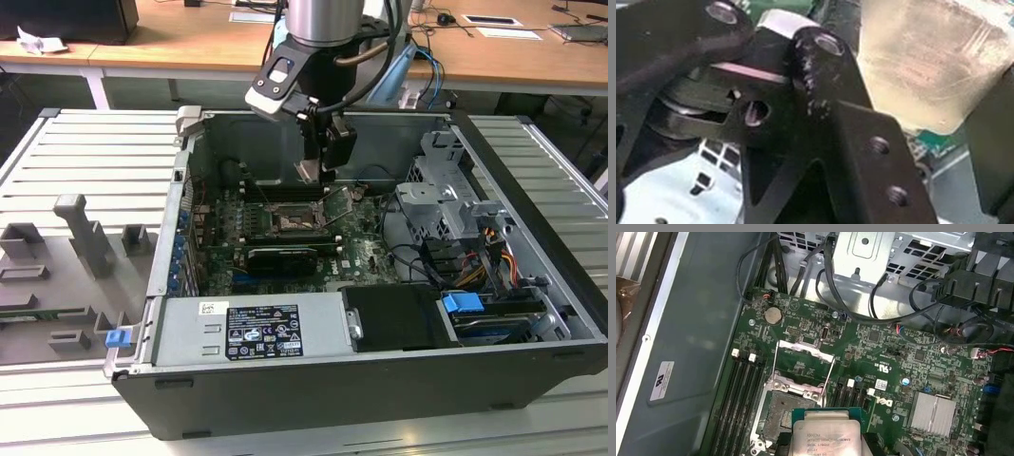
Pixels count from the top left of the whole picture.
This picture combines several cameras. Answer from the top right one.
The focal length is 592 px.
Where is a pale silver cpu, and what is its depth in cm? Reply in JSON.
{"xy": [937, 43], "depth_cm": 14.6}
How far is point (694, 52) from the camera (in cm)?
9.2
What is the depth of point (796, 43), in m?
0.112
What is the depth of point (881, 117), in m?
0.093
